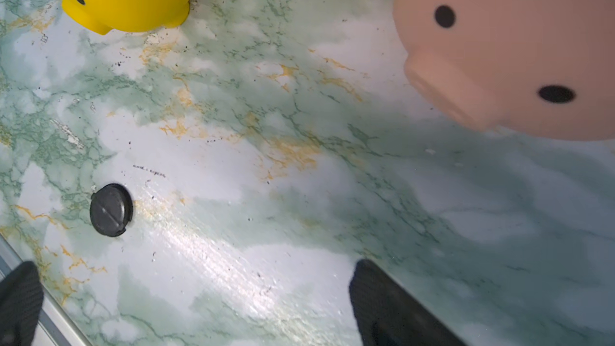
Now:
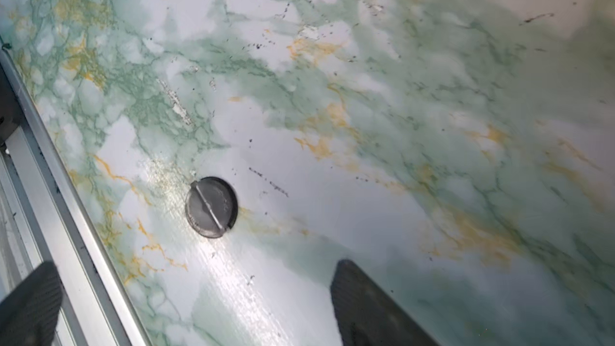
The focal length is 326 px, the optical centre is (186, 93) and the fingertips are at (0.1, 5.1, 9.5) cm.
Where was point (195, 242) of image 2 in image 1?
[107, 244]
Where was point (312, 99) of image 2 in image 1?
[165, 91]
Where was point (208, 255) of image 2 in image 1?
[118, 251]
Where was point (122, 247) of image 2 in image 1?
[54, 275]
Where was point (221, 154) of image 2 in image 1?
[111, 163]
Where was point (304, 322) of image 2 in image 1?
[197, 273]
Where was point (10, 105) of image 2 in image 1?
out of view
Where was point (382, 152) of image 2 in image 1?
[220, 113]
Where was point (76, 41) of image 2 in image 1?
out of view
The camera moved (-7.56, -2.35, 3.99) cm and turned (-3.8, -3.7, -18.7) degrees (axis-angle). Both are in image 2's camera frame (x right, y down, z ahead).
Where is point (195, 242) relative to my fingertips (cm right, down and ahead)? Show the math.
Same point in image 1: (107, 244)
Lens distortion: small
Corrected for the turn = (107, 244) rotated by (3.8, 3.7, 18.7) degrees = (92, 188)
Shift in x = 92 − 195 = -103 px
Pixels from centre = 92 − 186 = -94 px
Depth = (focal length × move right − pixels from centre × move ahead) / shift = (326 × (-7.56) − (-94) × 3.99) / (-103) = (-2464.56 − (-375.06)) / (-103) = -2089.5 / (-103) = 20.3 cm
Right of the camera ≈ 0.6 cm
Down from the camera ≈ 8.6 cm
From the fingertips = (right, down, depth) − fingertips = (0.6, 8.6, 20.3) − (0.1, 5.1, 9.5) = (0.5, 3.5, 10.8) cm
Is that point where the fingertips would close? no
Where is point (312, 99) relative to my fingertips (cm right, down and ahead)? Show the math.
Same point in image 1: (165, 91)
Lens distortion: small
Corrected for the turn = (165, 91) rotated by (3.8, 3.7, 18.7) degrees = (191, 67)
Shift in x = 191 − 312 = -121 px
Pixels from centre = 191 − 186 = 5 px
Depth = (focal length × move right − pixels from centre × move ahead) / shift = (326 × (-7.56) − 5 × 3.99) / (-121) = (-2464.56 − 19.95) / (-121) = -2484.51 / (-121) = 20.5 cm
Right of the camera = (x − centre x) × depth / focal length = (312 − 186) × 20.5 / 326 = 7.9 cm
Down from the camera = (y − centre y) × depth / focal length = (99 − 93) × 20.5 / 326 = 0.4 cm
From the fingertips = (right, down, depth) − fingertips = (7.9, 0.4, 20.5) − (0.1, 5.1, 9.5) = (7.8, -4.7, 11.0) cm
Is that point where the fingertips would close? no
